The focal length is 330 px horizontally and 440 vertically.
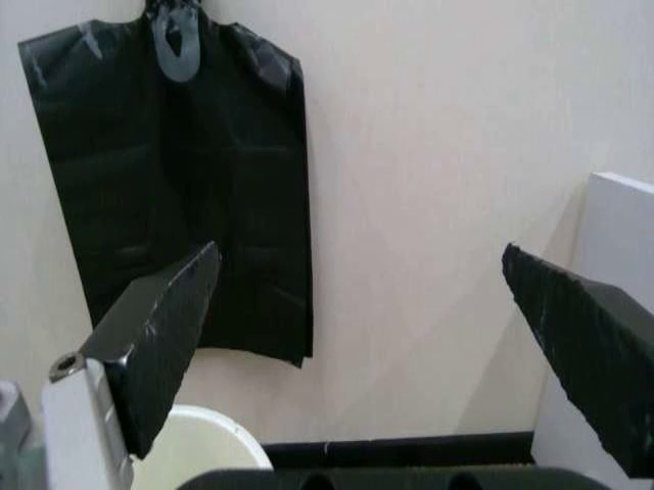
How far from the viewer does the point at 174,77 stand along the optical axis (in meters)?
0.39

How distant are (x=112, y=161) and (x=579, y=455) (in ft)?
2.33

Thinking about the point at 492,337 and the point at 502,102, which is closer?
the point at 502,102

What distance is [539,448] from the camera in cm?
58.1

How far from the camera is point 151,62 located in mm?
384

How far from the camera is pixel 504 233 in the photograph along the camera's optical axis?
0.50 m

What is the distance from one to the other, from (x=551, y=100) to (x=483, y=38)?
0.389 ft

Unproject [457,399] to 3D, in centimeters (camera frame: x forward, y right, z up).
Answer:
(57.4, 23.2, -19.9)

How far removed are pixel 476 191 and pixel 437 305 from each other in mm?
144

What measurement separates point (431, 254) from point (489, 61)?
21.2 centimetres

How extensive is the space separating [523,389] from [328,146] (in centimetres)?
46.1

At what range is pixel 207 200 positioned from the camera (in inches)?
17.06

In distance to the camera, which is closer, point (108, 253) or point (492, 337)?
point (108, 253)

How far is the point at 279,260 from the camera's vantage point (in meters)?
0.45

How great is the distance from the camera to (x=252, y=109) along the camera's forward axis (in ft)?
1.31

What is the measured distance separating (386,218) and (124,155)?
1.150 feet

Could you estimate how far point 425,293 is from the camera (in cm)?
52.1

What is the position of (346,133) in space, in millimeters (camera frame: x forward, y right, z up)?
(457, 32, 117)

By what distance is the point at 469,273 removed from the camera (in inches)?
20.24

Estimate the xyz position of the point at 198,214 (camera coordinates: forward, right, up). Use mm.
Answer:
(441, -165, 32)
